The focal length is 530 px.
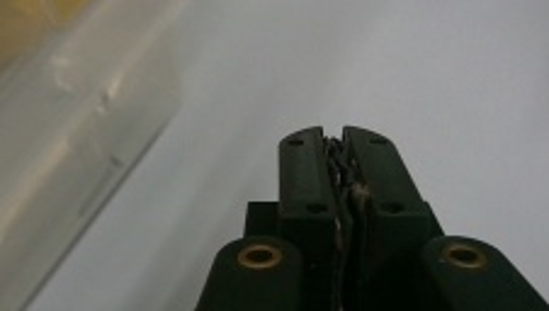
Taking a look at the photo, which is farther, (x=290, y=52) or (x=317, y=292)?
(x=290, y=52)

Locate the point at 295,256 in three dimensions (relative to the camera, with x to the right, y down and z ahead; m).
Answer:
(0.003, 0.014, 0.072)

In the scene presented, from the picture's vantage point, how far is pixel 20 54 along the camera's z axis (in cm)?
21.3

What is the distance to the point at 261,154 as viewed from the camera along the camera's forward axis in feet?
0.741

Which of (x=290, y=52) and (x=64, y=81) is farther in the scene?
(x=290, y=52)

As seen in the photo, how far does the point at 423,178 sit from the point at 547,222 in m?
0.053

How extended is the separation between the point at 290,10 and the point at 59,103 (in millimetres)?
166

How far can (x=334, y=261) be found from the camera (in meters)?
0.081

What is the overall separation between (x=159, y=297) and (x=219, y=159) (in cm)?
6.2

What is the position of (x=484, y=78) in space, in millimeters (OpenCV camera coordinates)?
(100, -36, 249)

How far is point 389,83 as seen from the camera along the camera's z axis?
0.246 m

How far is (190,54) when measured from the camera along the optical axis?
0.250m

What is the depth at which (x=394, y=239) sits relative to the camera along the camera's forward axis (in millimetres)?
79

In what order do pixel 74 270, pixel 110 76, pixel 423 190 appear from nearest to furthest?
pixel 110 76 → pixel 74 270 → pixel 423 190

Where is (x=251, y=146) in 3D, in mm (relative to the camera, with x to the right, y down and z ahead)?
(-10, -4, 227)

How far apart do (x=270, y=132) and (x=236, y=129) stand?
0.015 meters

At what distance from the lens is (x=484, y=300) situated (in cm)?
6.5

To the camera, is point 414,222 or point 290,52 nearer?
point 414,222

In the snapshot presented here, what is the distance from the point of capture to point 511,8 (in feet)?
0.888

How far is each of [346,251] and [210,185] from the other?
139 mm

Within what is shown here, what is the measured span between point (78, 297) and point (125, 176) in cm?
5.1

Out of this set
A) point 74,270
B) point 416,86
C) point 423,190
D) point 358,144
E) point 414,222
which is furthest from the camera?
point 416,86

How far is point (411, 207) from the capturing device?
8.0 centimetres
